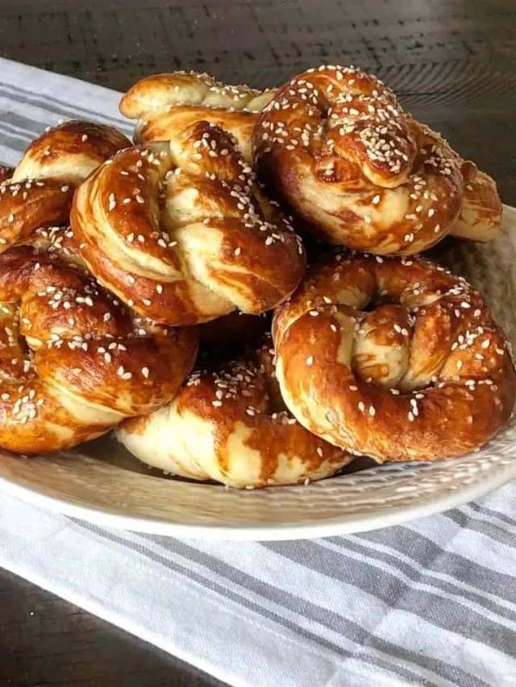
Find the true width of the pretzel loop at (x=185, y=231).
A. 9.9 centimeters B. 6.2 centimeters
A

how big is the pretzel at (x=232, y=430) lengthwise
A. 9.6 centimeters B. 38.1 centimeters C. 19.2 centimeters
A

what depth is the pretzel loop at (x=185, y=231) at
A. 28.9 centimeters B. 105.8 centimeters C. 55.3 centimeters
C

